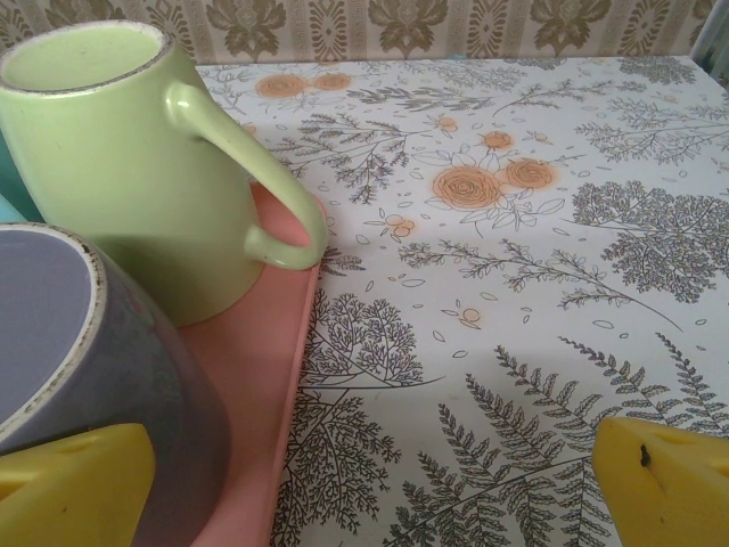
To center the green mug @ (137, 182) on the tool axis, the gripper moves 3 in left and 1 in up.
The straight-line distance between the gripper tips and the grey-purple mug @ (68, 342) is 3 in.
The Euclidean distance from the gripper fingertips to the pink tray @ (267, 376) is 4 in.
